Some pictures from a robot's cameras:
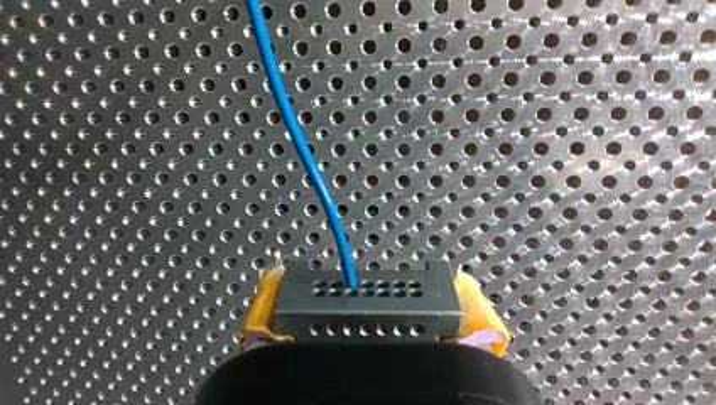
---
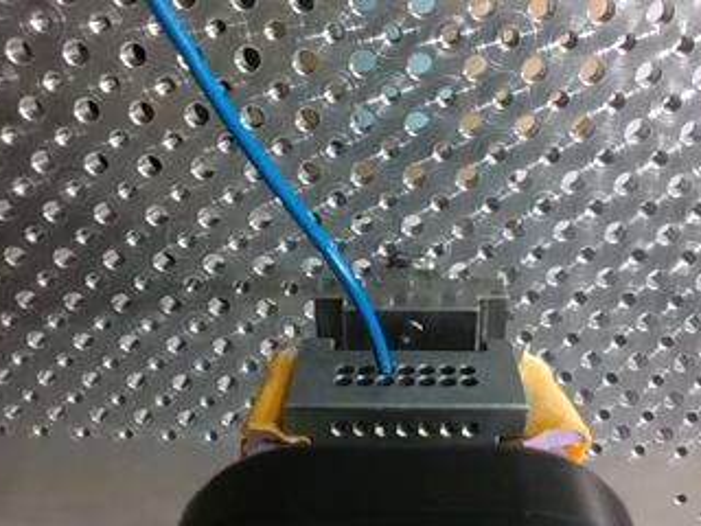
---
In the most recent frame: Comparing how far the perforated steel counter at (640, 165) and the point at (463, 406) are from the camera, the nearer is the point at (463, 406).
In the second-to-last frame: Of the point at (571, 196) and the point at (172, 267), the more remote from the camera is the point at (172, 267).
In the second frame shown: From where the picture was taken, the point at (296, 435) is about 0.12 metres away.
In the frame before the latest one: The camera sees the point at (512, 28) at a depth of 0.28 metres.
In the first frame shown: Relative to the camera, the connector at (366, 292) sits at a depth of 0.12 metres.
